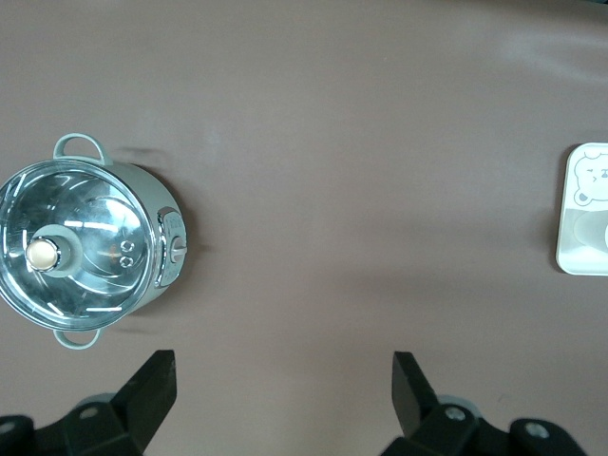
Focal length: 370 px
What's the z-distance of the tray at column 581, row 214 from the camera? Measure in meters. Roughly 0.617 m.
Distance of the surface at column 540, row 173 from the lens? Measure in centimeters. Roughly 61.5 cm.
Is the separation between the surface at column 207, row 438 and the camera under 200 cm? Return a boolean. True
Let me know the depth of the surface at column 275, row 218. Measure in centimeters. Roughly 63.1 cm.
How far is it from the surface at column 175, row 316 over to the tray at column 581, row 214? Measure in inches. Roughly 28.5 in.
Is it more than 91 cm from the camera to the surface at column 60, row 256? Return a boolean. False
